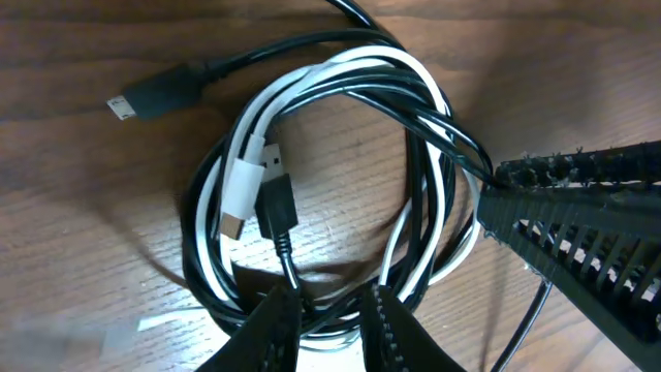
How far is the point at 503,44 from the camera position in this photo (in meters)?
0.151

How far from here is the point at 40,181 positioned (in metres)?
0.104

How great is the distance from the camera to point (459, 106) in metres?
0.151

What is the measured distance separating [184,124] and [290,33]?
4.9cm

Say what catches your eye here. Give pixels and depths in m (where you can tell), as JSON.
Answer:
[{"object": "small black plug", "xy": [155, 95], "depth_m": 0.108}, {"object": "white plug", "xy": [240, 191], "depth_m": 0.099}, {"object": "black cable", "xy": [212, 295]}, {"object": "white cable", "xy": [310, 80]}]

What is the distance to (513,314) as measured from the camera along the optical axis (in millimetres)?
194

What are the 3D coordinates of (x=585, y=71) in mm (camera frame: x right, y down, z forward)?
(131, -60, 172)

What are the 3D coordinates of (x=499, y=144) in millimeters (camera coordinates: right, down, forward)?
(81, -21, 163)

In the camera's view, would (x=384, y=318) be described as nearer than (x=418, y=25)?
Yes

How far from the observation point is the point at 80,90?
10.2cm

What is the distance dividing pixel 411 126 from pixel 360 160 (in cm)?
2.4

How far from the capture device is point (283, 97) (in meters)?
0.107

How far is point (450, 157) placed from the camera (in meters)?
0.137

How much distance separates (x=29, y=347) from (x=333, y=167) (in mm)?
123

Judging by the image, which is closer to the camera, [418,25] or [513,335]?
[418,25]

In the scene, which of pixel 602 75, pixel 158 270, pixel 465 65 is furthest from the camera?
pixel 602 75

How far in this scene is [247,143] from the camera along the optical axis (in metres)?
0.103

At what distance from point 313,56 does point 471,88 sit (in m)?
0.075
